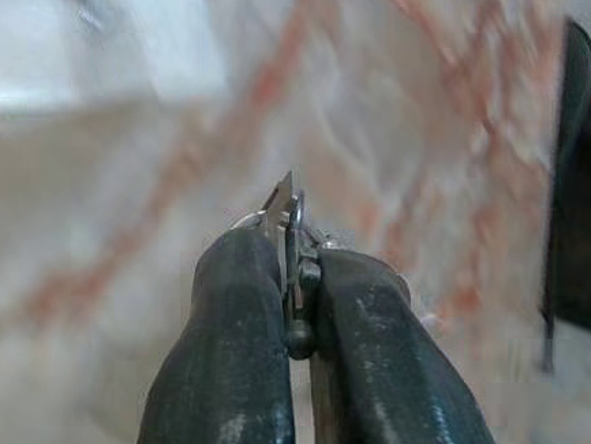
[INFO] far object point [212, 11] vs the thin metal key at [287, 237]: Point [212, 11].
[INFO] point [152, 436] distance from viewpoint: 5.9 centimetres.
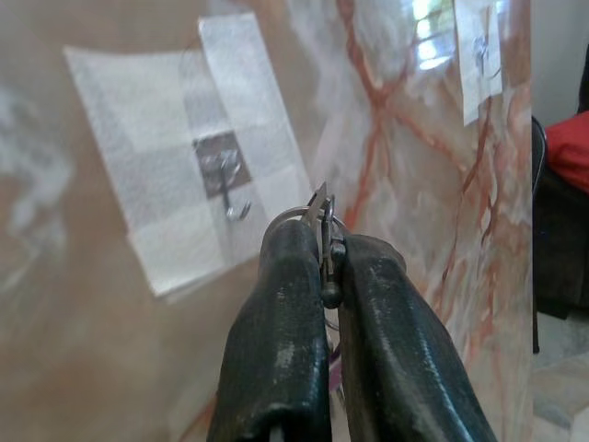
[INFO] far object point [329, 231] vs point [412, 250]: Point [412, 250].
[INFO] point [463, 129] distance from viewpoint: 31.6 centimetres.
